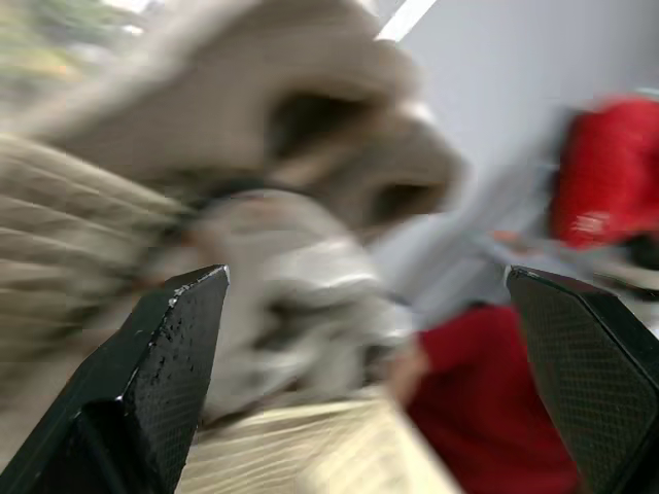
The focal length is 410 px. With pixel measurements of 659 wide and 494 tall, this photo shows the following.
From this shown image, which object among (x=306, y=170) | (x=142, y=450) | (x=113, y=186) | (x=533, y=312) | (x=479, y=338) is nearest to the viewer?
(x=142, y=450)

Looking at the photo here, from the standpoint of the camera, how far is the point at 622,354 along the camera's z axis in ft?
0.208

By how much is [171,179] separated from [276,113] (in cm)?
4.9

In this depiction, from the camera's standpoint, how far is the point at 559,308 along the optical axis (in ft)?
0.268

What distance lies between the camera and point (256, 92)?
0.508 feet

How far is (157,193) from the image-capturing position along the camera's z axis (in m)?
0.154

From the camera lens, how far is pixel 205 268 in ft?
0.327

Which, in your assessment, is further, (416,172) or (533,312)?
(416,172)

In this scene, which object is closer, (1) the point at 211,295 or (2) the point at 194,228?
(1) the point at 211,295

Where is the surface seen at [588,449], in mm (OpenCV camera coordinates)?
(46, 36, 72)

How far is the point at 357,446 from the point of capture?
0.279 metres

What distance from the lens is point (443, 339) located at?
867 mm

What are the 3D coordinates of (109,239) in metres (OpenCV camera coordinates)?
(-0.083, -0.003, 0.150)

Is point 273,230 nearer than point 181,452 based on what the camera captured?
No

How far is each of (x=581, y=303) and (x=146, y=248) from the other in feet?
0.487

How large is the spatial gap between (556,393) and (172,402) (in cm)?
7.5

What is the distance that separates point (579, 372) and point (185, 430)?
7.4 centimetres

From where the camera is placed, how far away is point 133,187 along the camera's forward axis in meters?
0.144

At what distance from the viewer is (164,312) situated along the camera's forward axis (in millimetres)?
71

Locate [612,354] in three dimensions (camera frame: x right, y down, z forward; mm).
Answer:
(45, 18, 65)

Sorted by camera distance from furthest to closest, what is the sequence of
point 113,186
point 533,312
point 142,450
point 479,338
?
point 479,338, point 113,186, point 533,312, point 142,450

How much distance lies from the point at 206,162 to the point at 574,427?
0.455ft

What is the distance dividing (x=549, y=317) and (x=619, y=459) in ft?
0.095
